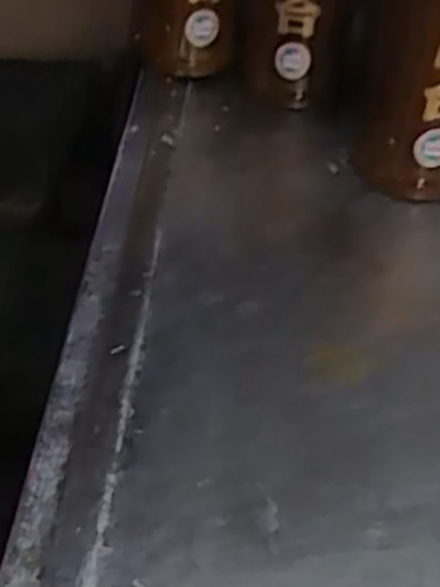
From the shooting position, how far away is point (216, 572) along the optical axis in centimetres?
38.1

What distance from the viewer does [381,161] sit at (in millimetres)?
631

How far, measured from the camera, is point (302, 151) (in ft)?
2.248

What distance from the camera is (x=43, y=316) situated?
163.5 cm

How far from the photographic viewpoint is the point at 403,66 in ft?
2.036

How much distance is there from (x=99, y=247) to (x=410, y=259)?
8.29 inches

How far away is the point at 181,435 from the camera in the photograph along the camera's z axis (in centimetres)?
45.1

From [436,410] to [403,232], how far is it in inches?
6.75

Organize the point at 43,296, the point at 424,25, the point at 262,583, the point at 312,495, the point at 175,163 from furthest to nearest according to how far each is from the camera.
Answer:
the point at 43,296, the point at 175,163, the point at 424,25, the point at 312,495, the point at 262,583

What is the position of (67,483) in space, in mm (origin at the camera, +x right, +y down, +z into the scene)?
(-79, 97, 414)

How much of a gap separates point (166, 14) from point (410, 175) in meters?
0.234

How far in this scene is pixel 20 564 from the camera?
14.75 inches

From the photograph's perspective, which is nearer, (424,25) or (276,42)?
(424,25)

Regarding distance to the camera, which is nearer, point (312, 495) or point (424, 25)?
point (312, 495)

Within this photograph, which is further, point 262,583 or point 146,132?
point 146,132

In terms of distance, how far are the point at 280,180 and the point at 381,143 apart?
7.8cm

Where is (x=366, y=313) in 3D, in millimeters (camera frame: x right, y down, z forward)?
(92, 14, 529)

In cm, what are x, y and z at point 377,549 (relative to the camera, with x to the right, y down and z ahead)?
(7.8, 12.6, 39.3)

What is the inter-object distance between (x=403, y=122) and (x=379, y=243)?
3.64 inches

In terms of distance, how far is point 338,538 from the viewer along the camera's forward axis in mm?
398

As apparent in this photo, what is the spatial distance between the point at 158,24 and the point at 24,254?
39.17 inches

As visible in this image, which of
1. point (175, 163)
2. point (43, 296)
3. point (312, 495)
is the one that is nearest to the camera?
point (312, 495)

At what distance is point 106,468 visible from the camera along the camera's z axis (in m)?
0.427
